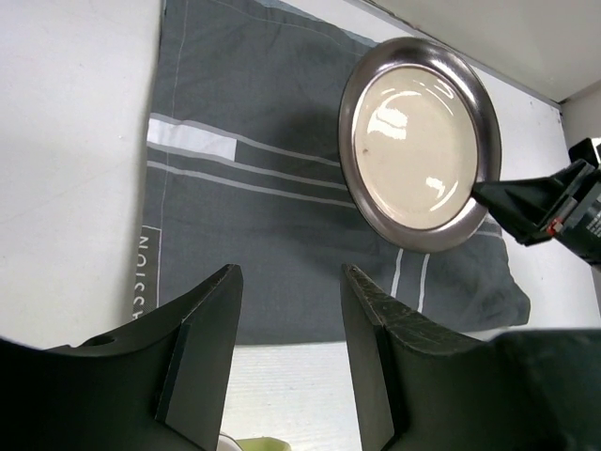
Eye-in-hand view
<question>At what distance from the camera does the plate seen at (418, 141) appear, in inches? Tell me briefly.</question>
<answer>15.7 inches, roughly.</answer>
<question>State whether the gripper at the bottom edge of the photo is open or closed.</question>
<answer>It is open.</answer>
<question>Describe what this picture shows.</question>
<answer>A gripper's two black fingers are in front of a dark grey striped cloth on a white table, while another black gripper on the right holds a shiny cream plate with a dark rim, and part of a green object shows at the bottom.</answer>
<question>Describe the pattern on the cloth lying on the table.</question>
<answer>The dark grey cloth has pale stripes running across it.</answer>
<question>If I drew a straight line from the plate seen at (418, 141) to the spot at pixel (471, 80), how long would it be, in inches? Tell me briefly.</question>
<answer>Just about 3.9 inches.</answer>
